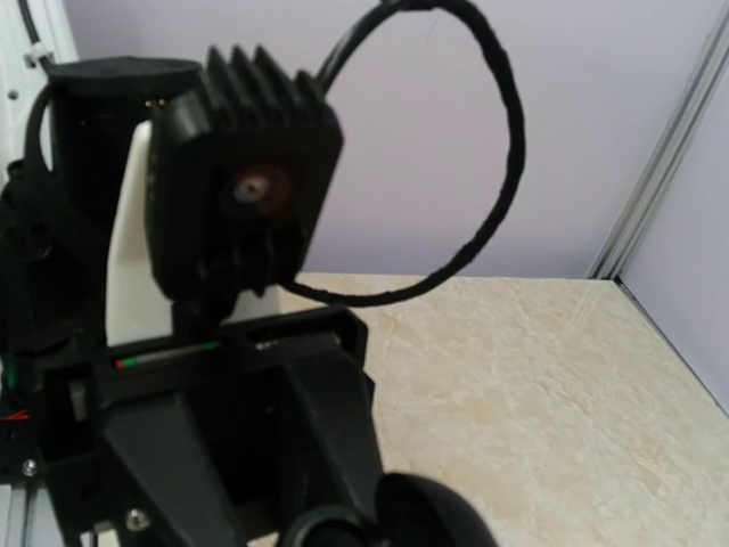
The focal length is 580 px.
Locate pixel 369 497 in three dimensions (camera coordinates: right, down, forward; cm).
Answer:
(0.2, 4.8, 12.0)

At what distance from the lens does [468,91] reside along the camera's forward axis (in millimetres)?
648

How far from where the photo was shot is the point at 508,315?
0.712m

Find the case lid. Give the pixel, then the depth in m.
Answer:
(439, 513), 0.091 m

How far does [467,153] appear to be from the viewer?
703mm

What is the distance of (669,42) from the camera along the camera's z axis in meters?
0.678

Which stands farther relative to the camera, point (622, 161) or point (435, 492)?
point (622, 161)

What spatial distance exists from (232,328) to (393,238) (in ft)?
1.982

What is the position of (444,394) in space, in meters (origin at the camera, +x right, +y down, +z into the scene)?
(0.086, 0.121, 0.573)

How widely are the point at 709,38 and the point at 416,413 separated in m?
0.635

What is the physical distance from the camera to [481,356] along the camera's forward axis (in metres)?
0.636

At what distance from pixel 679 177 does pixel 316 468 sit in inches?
32.41

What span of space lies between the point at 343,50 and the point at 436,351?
51.8 centimetres

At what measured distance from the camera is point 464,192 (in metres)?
0.740

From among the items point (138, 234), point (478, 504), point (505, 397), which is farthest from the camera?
point (505, 397)

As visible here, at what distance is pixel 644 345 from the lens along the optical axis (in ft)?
2.400

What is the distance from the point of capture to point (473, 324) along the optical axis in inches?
26.74

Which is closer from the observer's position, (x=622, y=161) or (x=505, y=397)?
(x=505, y=397)
